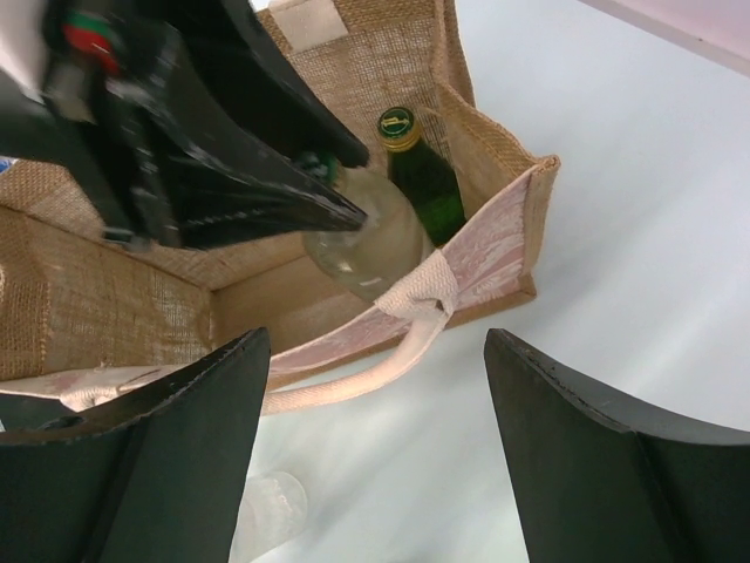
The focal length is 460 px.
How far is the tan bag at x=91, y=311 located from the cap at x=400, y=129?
246 millimetres
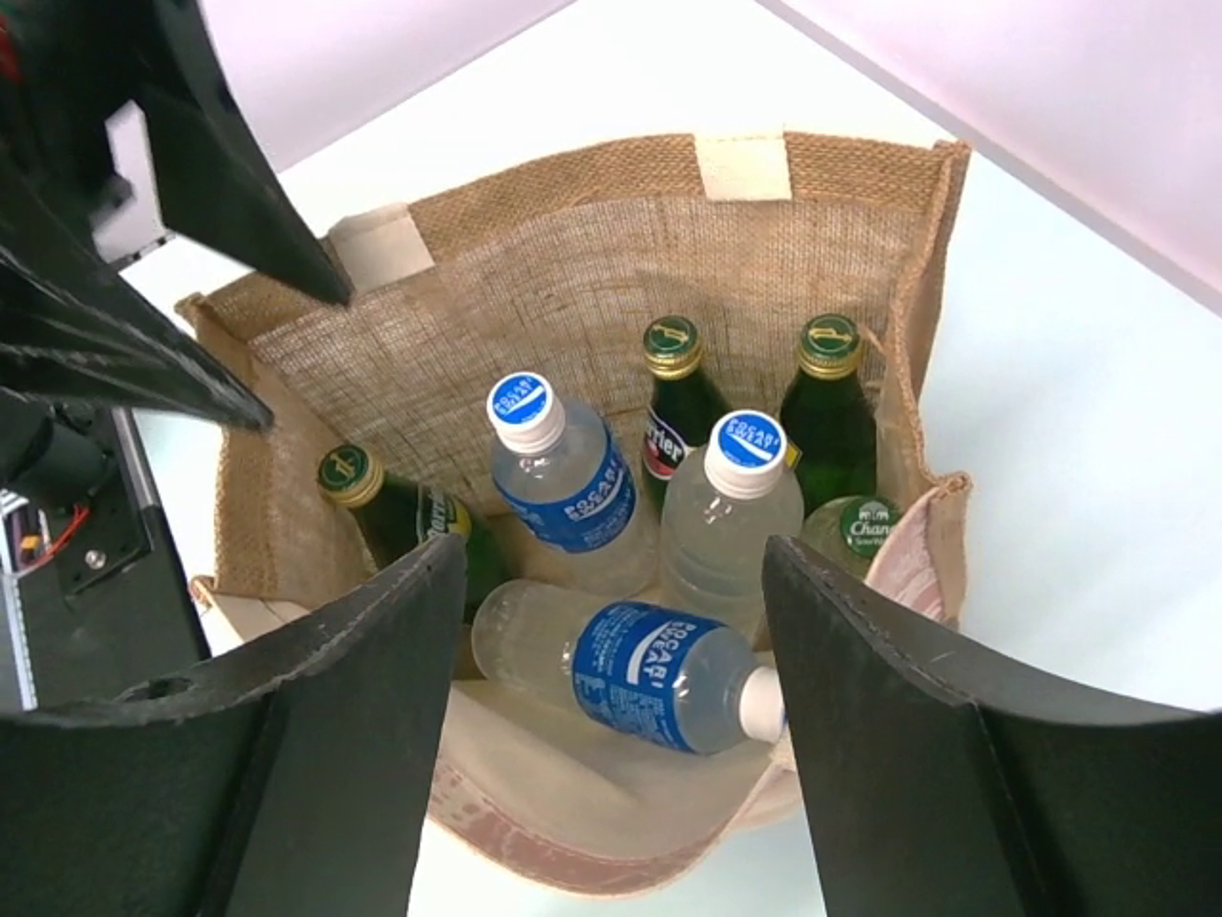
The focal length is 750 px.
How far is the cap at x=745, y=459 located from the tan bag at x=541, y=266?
148 millimetres
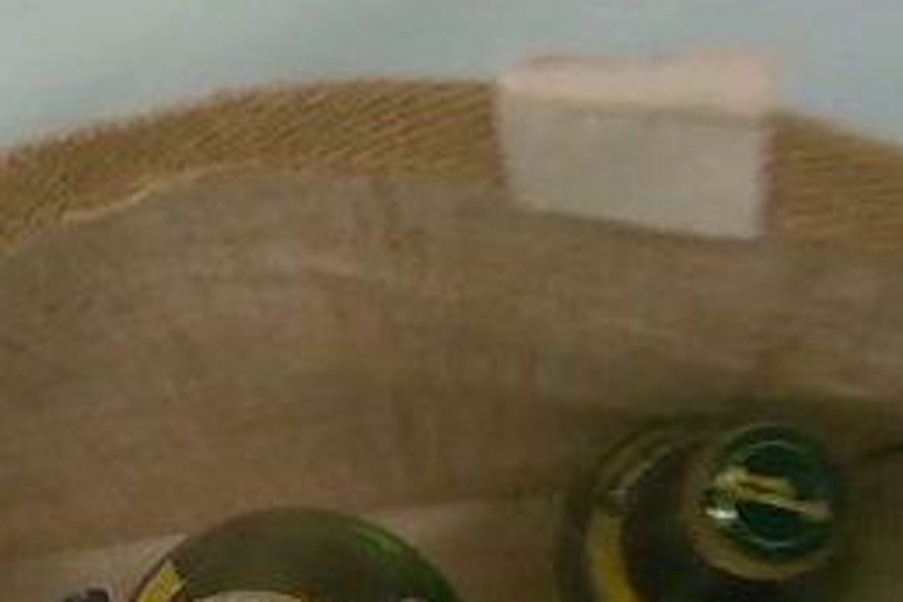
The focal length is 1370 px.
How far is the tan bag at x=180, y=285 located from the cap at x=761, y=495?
116 millimetres
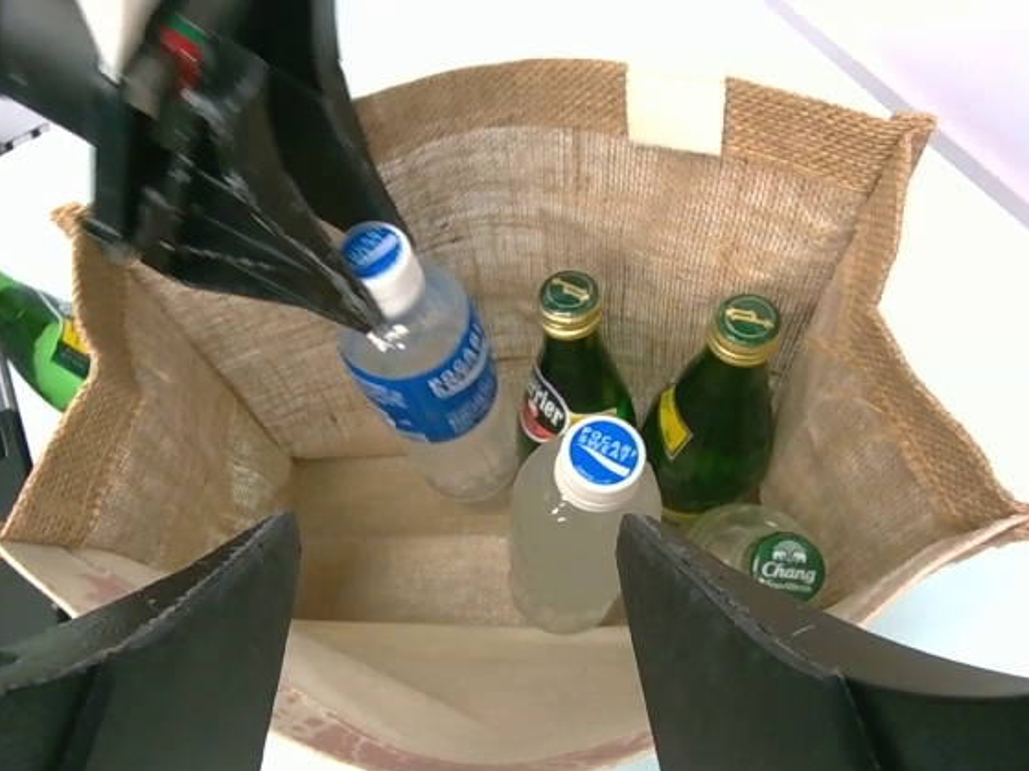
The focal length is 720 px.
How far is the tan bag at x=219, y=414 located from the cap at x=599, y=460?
222 millimetres
